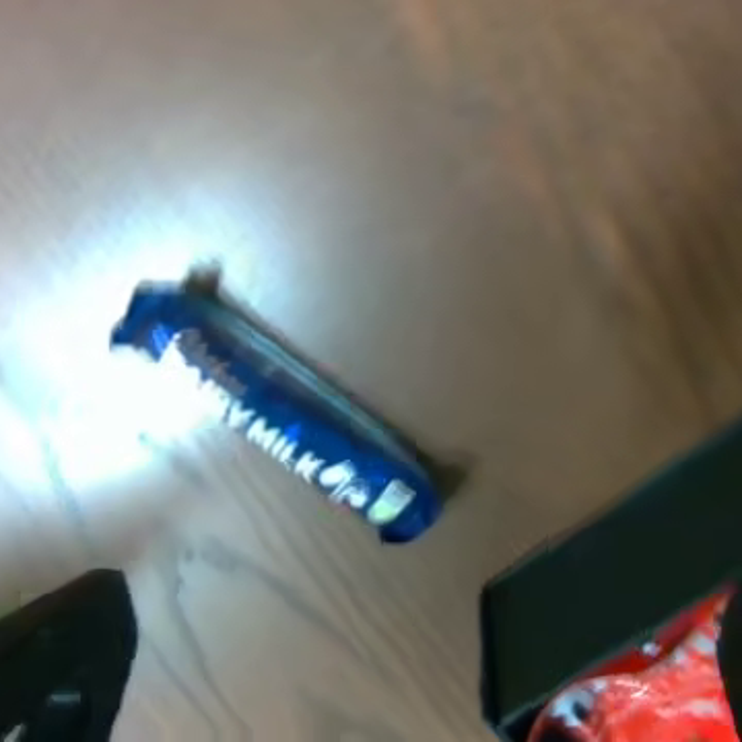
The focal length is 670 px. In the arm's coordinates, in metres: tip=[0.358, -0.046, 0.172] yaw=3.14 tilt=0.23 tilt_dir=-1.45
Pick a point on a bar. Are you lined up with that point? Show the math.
Bar: pixel (275, 415)
Spot straight below the gripper: (433, 354)
Gap right in the picture ≈ -0.060 m
Gap up in the picture ≈ -0.020 m
Picture right, in the arm's axes = (cos(yaw), sin(yaw)) = (cos(3.14), sin(3.14)) = (-1.000, 0.002)
Picture up, in the arm's axes = (-sin(yaw), cos(yaw)) = (-0.002, -1.000)
Move = gap right · picture right + gap up · picture up = -0.060 · (-1.000, 0.002) + (-0.020) · (-0.002, -1.000) = (0.060, 0.020) m
Goal = tip + move = (0.358, -0.046) + (0.060, 0.020) = (0.418, -0.026) m
Length of the move = √(0.060² + 0.020²) = 0.063 m
Lined up (within 0.02 m)? 0.063 ≥ 0.02, so no
